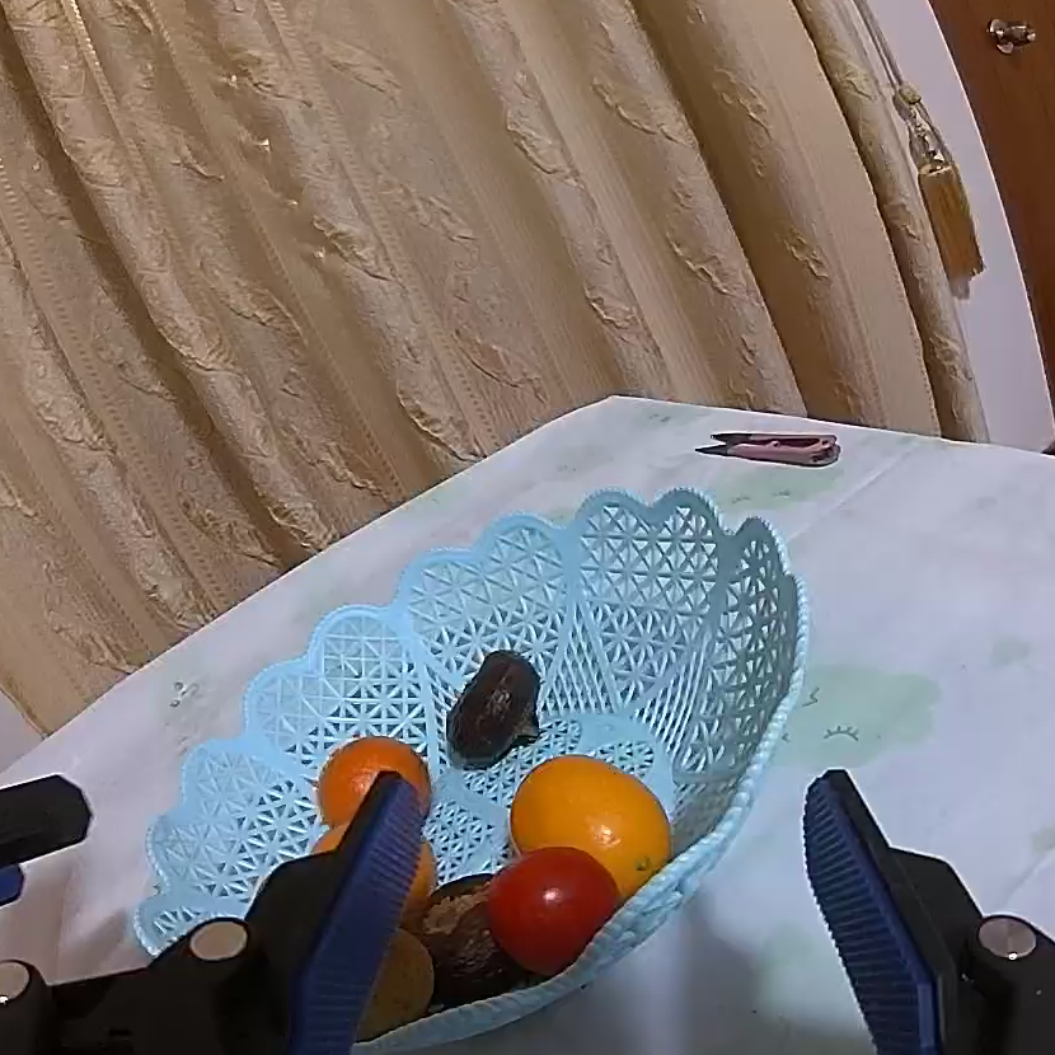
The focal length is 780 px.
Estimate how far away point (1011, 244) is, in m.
1.203
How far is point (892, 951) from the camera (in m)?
0.077
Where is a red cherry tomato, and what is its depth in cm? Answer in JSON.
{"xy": [547, 908], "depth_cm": 15.4}
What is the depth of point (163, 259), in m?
0.537
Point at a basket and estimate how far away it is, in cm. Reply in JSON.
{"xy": [660, 626], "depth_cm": 26.3}
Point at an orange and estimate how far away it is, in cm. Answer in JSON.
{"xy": [589, 803], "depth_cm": 18.3}
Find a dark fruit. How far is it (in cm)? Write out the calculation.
Location: (497, 707)
Endpoints: (466, 764), (531, 664)
Size in pixels = sqrt((531 - 466)^2 + (764 - 664)^2) = 119 px
True size ≈ 4.1 cm
Depth = focal length * true size / size in pixels = 780 * 4.1 / 119 = 26.9 cm
